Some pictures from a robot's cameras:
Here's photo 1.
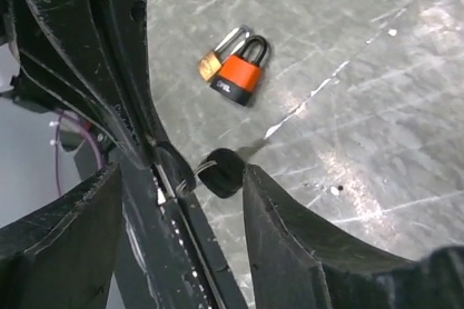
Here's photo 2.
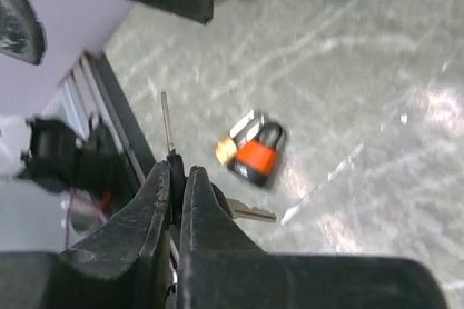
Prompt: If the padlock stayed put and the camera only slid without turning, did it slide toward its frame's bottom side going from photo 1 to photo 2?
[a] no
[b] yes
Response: a

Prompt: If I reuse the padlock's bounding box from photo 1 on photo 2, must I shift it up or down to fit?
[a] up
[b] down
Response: b

